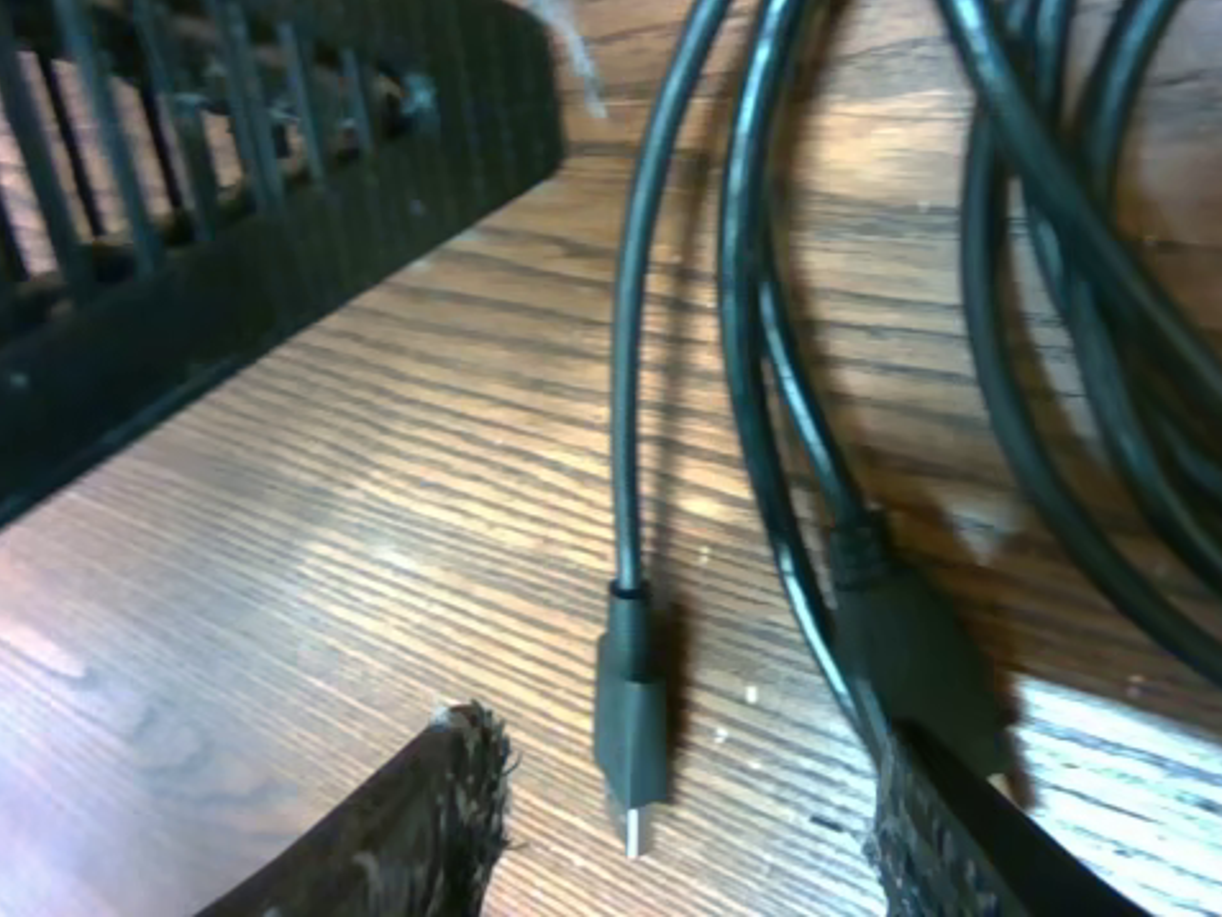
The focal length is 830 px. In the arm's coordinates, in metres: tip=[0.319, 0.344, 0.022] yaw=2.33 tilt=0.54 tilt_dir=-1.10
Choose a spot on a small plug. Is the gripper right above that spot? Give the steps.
Small plug: pixel (631, 685)
Where the gripper would land: (805, 642)
Offset right in the picture ≈ -0.024 m
Offset up in the picture ≈ -0.010 m
Picture right, in the arm's axes = (cos(yaw), sin(yaw)) = (cos(2.33), sin(2.33)) = (-0.688, 0.725)
Picture up, in the arm's axes = (-sin(yaw), cos(yaw)) = (-0.725, -0.688)
Move = offset right × picture right + offset up × picture up = -0.024 × (-0.688, 0.725) + (-0.010) × (-0.725, -0.688) = (0.024, -0.011) m
Target = tip + move = (0.319, 0.344) + (0.024, -0.011) = (0.343, 0.333) m
Distance to move = √(0.024² + (-0.011)²) = 0.026 m
Lined up (within 0.02 m)? 0.026 ≥ 0.02, so no
